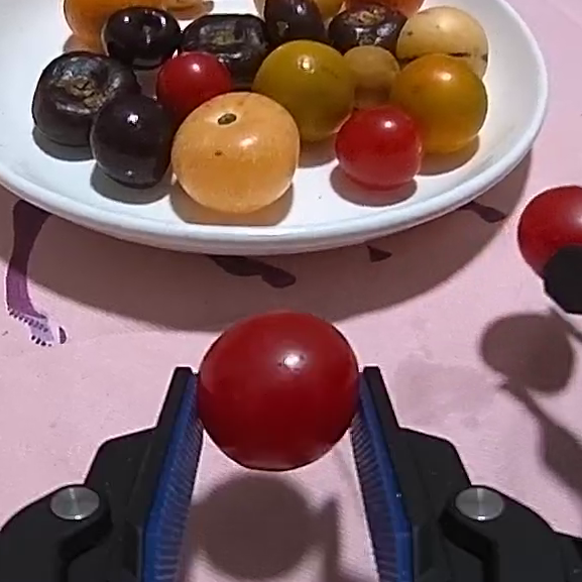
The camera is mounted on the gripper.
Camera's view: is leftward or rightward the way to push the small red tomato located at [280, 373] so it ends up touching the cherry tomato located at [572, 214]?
Rightward.
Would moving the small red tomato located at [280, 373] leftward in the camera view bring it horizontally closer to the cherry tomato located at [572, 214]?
No.
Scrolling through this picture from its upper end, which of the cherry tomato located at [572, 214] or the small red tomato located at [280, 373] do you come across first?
The cherry tomato.
